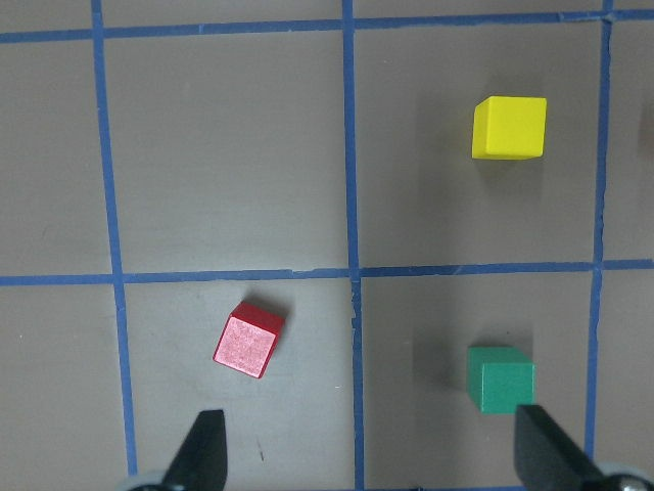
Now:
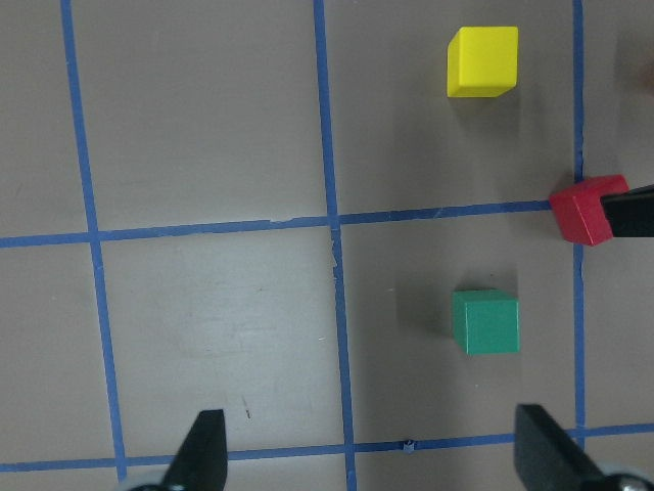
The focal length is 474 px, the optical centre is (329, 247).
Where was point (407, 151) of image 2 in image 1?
[429, 209]
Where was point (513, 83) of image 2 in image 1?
[539, 153]
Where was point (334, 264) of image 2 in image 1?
[353, 315]
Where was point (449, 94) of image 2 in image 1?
[473, 156]
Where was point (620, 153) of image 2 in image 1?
[640, 220]
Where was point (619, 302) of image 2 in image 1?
[631, 363]
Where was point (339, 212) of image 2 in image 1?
[360, 265]
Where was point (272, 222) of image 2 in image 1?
[293, 272]
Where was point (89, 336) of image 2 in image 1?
[109, 374]
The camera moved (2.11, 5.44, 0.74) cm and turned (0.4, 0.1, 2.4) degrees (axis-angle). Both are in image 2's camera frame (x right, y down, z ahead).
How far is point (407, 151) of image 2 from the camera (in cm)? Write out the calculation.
Match in image 1: (429, 209)
Lens distortion: small
Without the rotation = (429, 209) rotated by (-0.4, -0.1, -2.4) degrees = (426, 208)
Shift in y = 208 - 151 = 57 px
Pixels from centre = 208 - 247 = -39 px
Depth = (focal length * move down - pixels from centre * move ahead) / shift = (474 * 5.44 - (-39) * 0.74) / 57 = (2578.56 - (-28.86)) / 57 = 2607.42 / 57 = 45.7 cm
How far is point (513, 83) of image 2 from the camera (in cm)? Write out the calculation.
Match in image 1: (539, 153)
Lens distortion: small
Without the rotation = (539, 153) rotated by (-0.4, -0.1, -2.4) degrees = (534, 148)
Shift in y = 148 - 83 = 65 px
Pixels from centre = 148 - 247 = -99 px
Depth = (focal length * move down - pixels from centre * move ahead) / shift = (474 * 5.44 - (-99) * 0.74) / 65 = (2578.56 - (-73.26)) / 65 = 2651.82 / 65 = 40.8 cm
